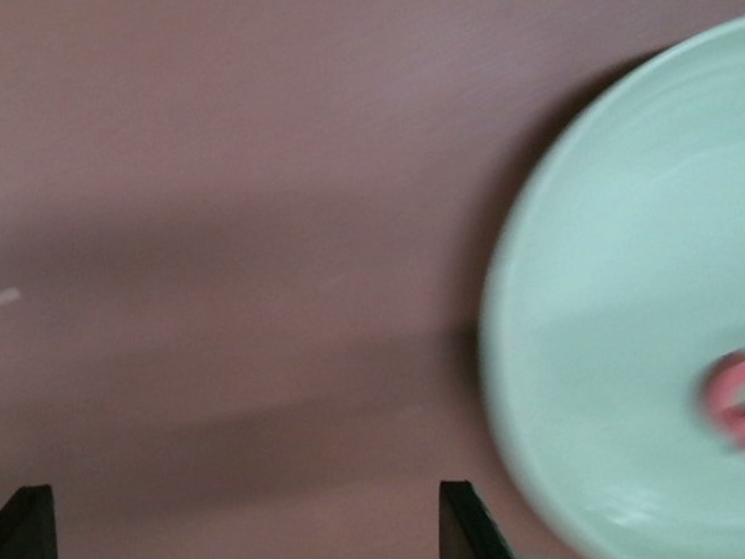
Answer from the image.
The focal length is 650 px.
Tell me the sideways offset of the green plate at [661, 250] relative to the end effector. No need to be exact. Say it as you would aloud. right: fourteen centimetres
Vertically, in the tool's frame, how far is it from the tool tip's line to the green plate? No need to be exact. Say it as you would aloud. up: five centimetres
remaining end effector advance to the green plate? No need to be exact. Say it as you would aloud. seven centimetres
